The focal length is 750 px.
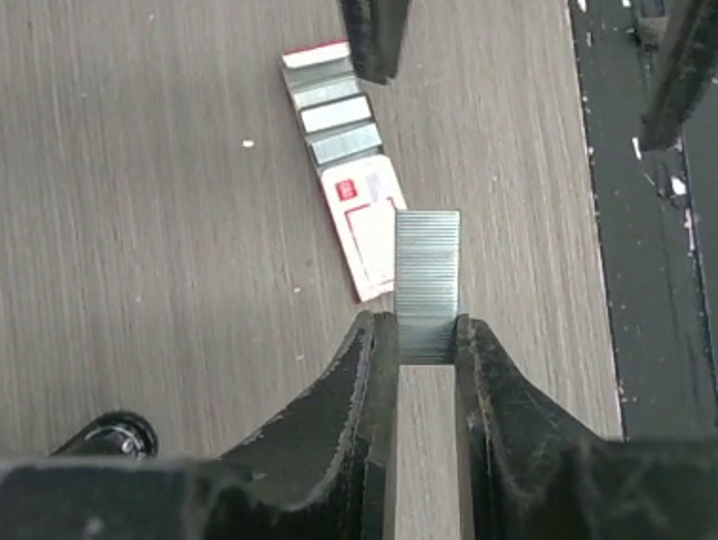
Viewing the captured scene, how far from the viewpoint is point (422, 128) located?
0.409 metres

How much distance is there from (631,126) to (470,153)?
3.98 inches

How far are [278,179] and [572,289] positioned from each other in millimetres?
174

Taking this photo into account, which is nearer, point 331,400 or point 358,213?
point 331,400

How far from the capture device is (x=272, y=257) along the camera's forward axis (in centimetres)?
39.6

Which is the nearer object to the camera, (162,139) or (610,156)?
(162,139)

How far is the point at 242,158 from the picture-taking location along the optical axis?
0.398 m

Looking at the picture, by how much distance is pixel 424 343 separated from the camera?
148 millimetres

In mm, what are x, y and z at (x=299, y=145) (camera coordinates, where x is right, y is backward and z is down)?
(-31, -402, -67)

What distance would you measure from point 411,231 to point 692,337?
332 millimetres

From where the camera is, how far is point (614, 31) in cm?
42.6

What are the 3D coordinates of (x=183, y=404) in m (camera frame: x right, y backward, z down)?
(-0.087, -0.387, 0.067)

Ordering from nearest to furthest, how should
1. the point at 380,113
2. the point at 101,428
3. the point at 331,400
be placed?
the point at 331,400 < the point at 101,428 < the point at 380,113

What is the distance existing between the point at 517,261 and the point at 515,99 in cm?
9.3

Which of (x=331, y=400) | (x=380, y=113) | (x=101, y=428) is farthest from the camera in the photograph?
(x=380, y=113)

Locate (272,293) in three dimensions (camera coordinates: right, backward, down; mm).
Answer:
(-44, -395, 12)

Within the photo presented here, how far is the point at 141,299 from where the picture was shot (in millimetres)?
388

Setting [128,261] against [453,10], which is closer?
[128,261]

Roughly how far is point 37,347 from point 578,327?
11.06 inches

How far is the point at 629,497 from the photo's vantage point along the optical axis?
0.112 ft

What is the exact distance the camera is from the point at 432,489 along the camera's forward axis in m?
0.398

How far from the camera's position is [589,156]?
16.58 inches

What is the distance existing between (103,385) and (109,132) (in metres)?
0.127
